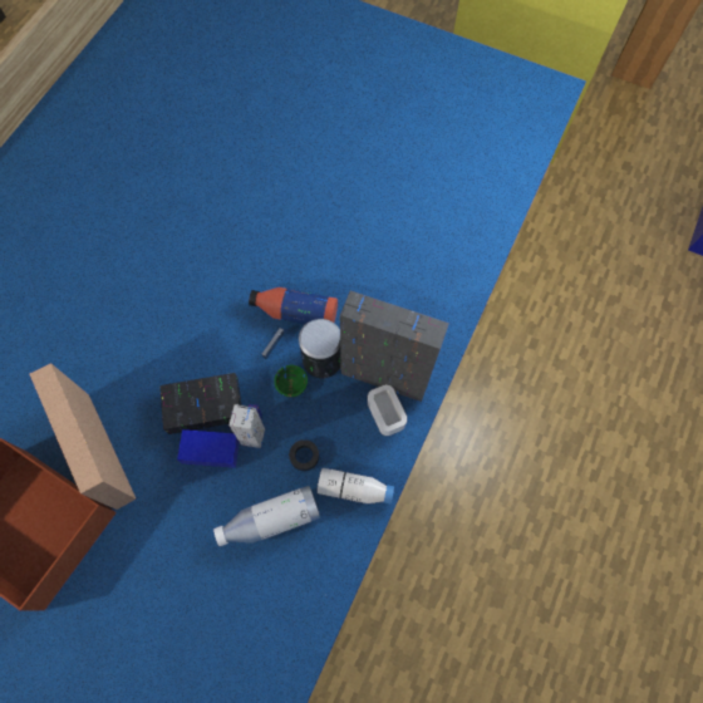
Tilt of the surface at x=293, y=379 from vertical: 89°
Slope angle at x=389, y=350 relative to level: 90°
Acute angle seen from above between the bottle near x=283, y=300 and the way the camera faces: 79°
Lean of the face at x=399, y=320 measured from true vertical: 90°
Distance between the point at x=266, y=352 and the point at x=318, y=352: 0.14 m
